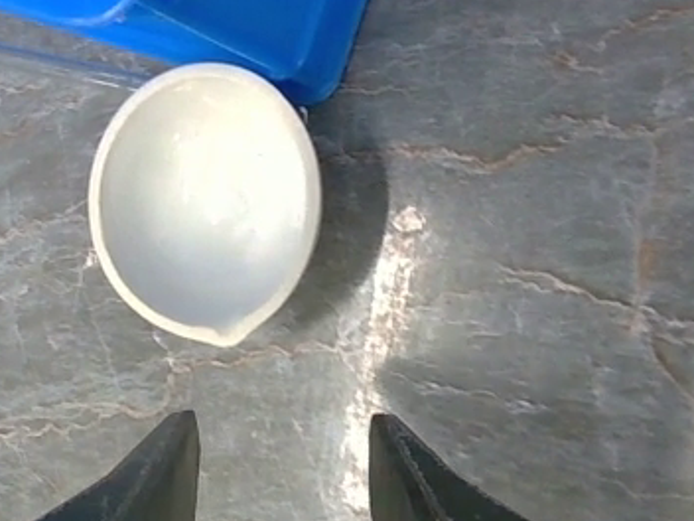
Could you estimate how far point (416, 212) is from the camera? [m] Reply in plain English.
Point (416, 212) appears at a camera distance of 0.188 m.
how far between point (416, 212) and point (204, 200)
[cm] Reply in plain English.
The real-world distance between point (416, 212) and point (204, 200) is approximately 5.3 cm.
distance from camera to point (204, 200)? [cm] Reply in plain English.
From the viewpoint of this photo, point (204, 200) is 19.4 cm away.
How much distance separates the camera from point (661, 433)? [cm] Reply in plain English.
Along the camera's viewing axis, point (661, 433) is 16.5 cm out.
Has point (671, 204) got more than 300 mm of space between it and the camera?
no
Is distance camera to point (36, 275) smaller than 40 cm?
yes
